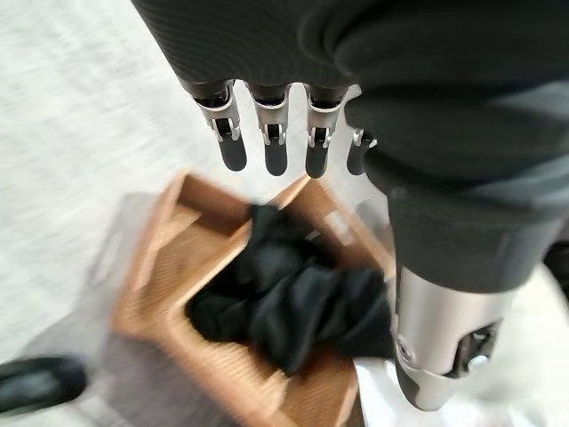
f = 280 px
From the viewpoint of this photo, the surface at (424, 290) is 6.4 centimeters away.
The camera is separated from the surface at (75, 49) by 54.1 centimeters.
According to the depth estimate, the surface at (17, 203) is 41.7 centimeters from the camera.
